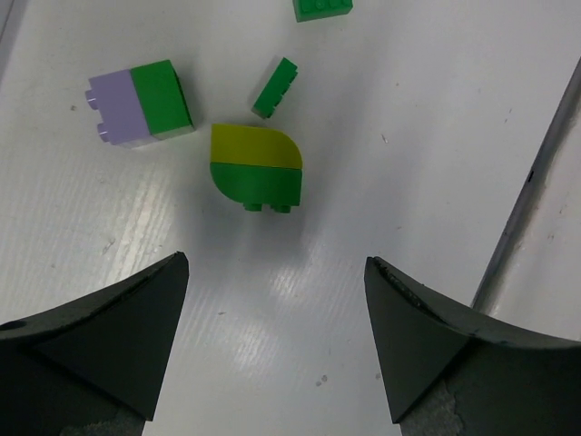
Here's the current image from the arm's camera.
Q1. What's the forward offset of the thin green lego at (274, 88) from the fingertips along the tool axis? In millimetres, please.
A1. I'd say 97 millimetres.

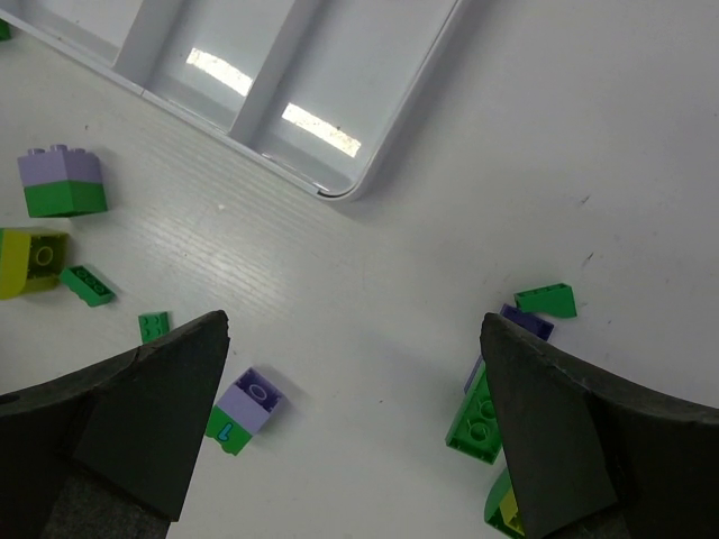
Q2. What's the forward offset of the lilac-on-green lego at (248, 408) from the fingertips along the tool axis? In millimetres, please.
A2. I'd say 28 millimetres.

